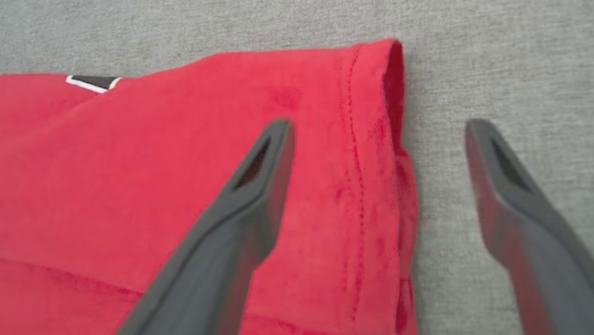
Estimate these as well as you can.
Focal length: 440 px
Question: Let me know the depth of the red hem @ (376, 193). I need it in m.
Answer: Roughly 0.138 metres.

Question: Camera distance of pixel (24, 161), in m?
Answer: Roughly 0.233 metres.

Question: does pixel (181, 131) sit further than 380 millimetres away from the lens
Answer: No.

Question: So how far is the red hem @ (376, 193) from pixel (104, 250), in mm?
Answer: Roughly 119 millimetres.

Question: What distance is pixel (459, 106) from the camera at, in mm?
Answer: Roughly 156 millimetres.

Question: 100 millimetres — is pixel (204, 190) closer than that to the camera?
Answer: No.

